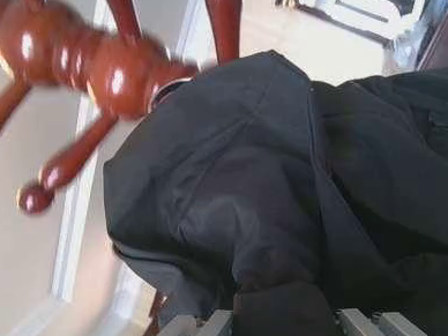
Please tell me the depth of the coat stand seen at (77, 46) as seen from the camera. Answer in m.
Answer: Looks like 0.43 m.
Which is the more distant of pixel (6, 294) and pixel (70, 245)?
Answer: Pixel (70, 245), it's more distant.
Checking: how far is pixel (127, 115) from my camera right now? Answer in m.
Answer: I'd estimate 0.43 m.
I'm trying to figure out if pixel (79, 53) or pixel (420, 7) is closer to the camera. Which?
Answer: pixel (79, 53)
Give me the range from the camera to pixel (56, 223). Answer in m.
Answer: It's roughly 3.09 m from the lens.
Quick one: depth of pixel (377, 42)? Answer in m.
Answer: About 3.14 m.
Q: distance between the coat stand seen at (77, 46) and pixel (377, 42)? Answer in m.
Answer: My estimate is 3.06 m.
